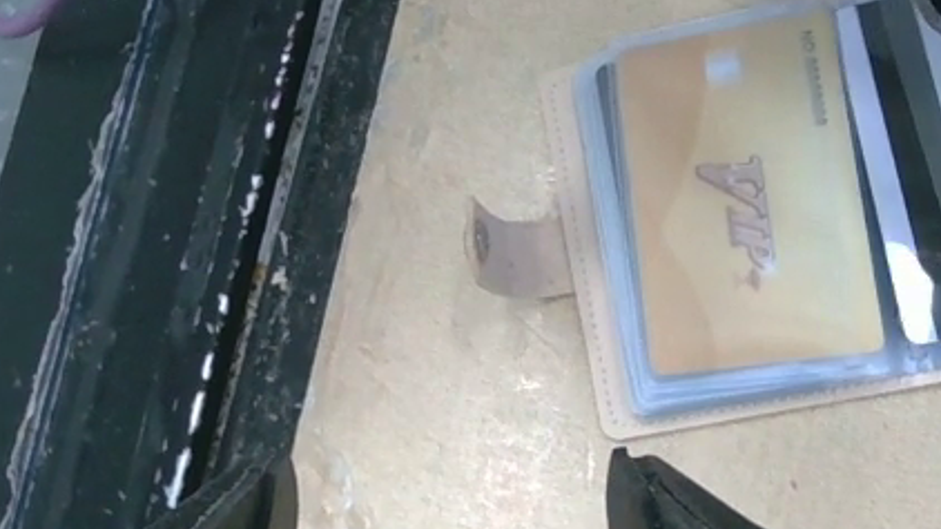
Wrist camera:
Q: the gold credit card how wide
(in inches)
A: 2.1 inches
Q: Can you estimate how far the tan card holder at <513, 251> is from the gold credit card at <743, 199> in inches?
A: 2.6 inches
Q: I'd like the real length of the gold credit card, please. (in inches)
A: 3.4 inches
